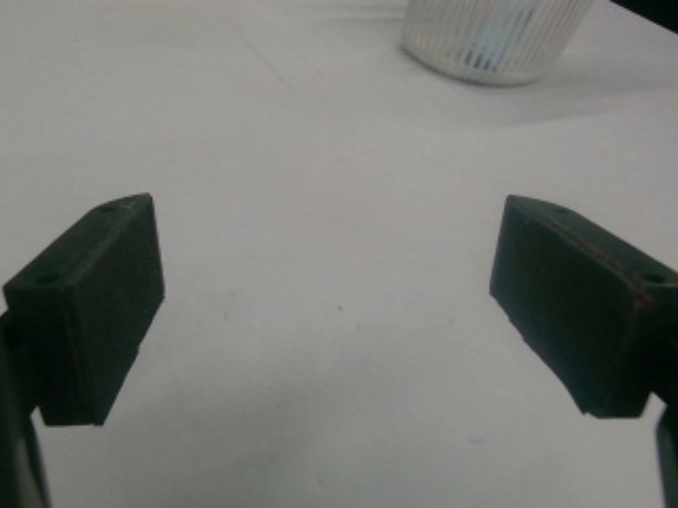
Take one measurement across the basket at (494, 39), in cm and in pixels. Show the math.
Actual span ≈ 11.9 cm
Opposite edges: (401, 43), (566, 43)
Span in the image = 566 - 401 = 165 px
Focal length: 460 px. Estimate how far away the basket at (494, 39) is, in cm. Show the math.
Depth = focal length × actual span / span in the image = 460 × 11.9 / 165 = 33.2 cm
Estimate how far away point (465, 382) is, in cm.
15.9
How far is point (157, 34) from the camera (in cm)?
30.7
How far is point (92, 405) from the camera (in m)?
0.076
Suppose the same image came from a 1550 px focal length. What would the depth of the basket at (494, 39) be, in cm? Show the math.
Depth = focal length × actual span / span in the image = 1550 × 11.9 / 165 = 111.8 cm
